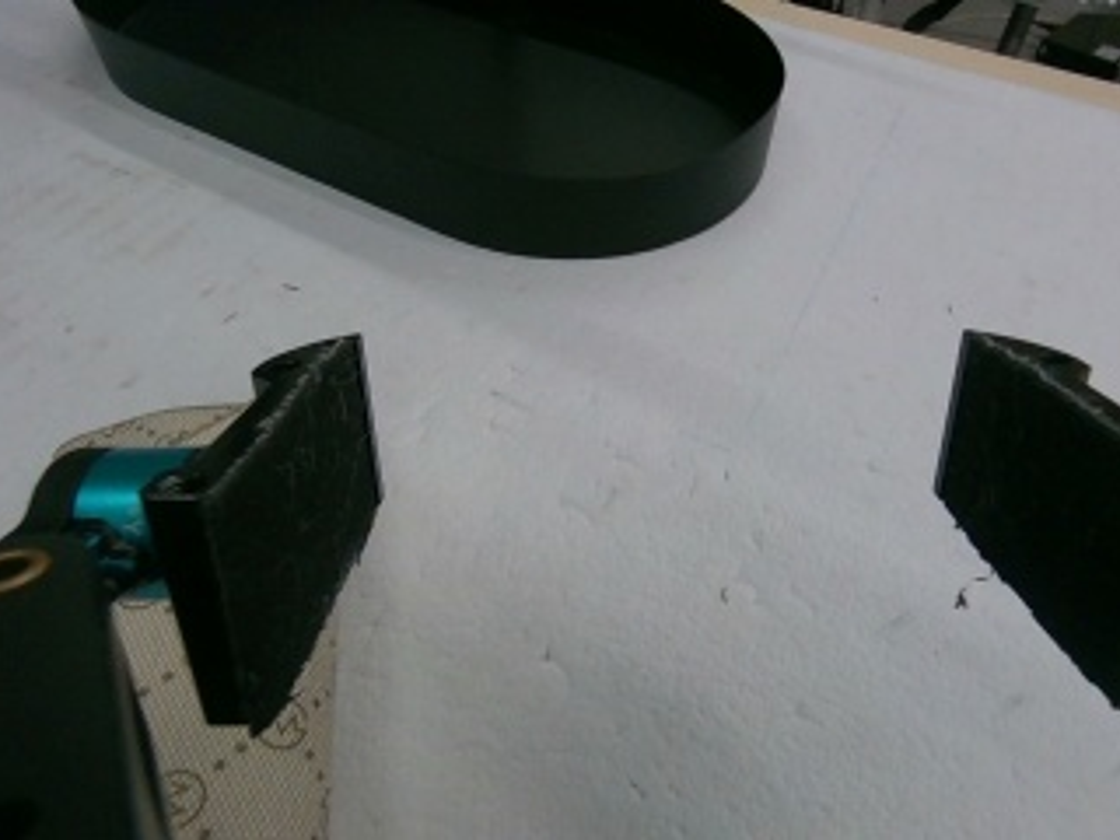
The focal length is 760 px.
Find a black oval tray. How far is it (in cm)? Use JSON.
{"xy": [551, 127], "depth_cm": 29.6}
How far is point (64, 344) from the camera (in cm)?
21.4
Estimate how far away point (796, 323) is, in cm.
22.9
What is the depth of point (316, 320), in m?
0.224
